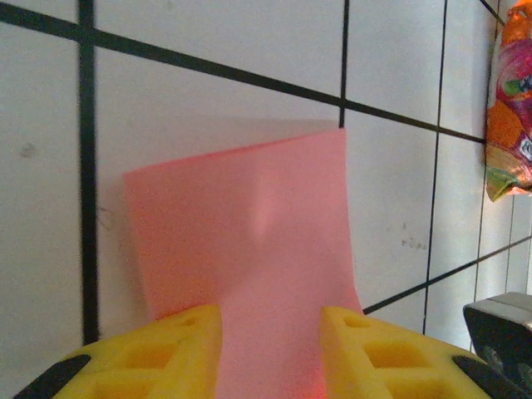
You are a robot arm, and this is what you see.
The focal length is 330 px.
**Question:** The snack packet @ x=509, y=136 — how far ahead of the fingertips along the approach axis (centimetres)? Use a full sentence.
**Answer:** Depth-wise, along the approach, the snack packet @ x=509, y=136 lies in front of the fingers by 17.7 cm.

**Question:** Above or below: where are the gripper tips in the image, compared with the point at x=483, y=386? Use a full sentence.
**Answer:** The gripper tips appear above the point at x=483, y=386 in the image.

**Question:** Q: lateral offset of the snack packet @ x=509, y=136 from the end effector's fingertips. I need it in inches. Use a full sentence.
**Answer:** With respect to the gripper tips, the lateral displacement of the snack packet @ x=509, y=136 is 7.3 in right.

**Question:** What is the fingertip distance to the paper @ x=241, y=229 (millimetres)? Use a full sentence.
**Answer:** The paper @ x=241, y=229 lies roughly 32 mm from the fingertips.

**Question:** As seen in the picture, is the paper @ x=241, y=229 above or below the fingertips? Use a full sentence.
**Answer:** The paper @ x=241, y=229 appears above the fingertips in the picture.

